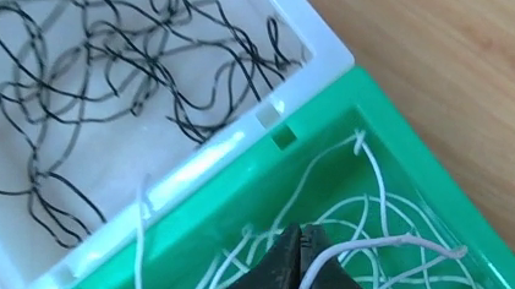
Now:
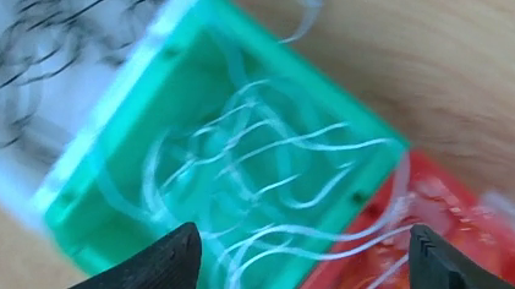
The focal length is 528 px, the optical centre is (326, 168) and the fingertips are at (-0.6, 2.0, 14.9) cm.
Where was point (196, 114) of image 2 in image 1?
[276, 217]
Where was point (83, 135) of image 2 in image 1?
[127, 216]
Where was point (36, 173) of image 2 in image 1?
[40, 239]
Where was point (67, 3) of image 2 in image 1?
[148, 39]
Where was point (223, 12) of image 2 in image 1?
[364, 104]
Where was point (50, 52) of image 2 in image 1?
[110, 92]
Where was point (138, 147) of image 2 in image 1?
[191, 250]
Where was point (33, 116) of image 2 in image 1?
[61, 166]
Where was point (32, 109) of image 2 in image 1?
[64, 156]
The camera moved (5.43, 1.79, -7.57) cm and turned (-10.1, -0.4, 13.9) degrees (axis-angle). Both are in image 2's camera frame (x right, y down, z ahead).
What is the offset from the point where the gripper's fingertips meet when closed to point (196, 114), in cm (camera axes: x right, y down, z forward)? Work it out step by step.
Same point in image 1: (276, 217)
Lens distortion: small
With the camera's turn undone = (276, 217) rotated by (10.1, 0.4, -13.9) degrees = (282, 135)
Shift in x = 282 - 196 = 86 px
Pixels from centre = 282 - 326 = -44 px
Depth = (focal length * move right - pixels from centre * move ahead) / shift = (528 * 5.43 - (-44) * (-7.57)) / 86 = (2867.04 - 333.08) / 86 = 2533.96 / 86 = 29.5 cm
Right of the camera = (x - centre x) * depth / focal length = (196 - 326) * 29.5 / 528 = -7.3 cm
Down from the camera = (y - centre y) * depth / focal length = (114 - 168) * 29.5 / 528 = -3.0 cm
From the fingertips = (right, down, depth) - fingertips = (-7.3, -3.0, 29.5) - (-0.6, 2.0, 14.9) = (-6.7, -5.0, 14.6) cm
Is that point where the fingertips would close? no
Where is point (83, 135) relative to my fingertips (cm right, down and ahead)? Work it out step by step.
Same point in image 1: (127, 216)
Lens distortion: small
With the camera's turn undone = (127, 216) rotated by (10.1, 0.4, -13.9) degrees = (139, 169)
Shift in x = 139 - 83 = 56 px
Pixels from centre = 139 - 326 = -187 px
Depth = (focal length * move right - pixels from centre * move ahead) / shift = (528 * 5.43 - (-187) * (-7.57)) / 56 = (2867.04 - 1415.59) / 56 = 1451.45 / 56 = 25.9 cm
Right of the camera = (x - centre x) * depth / focal length = (83 - 326) * 25.9 / 528 = -11.9 cm
Down from the camera = (y - centre y) * depth / focal length = (135 - 168) * 25.9 / 528 = -1.6 cm
From the fingertips = (right, down, depth) - fingertips = (-11.9, -1.6, 25.9) - (-0.6, 2.0, 14.9) = (-11.3, -3.6, 11.0) cm
Is that point where the fingertips would close? no
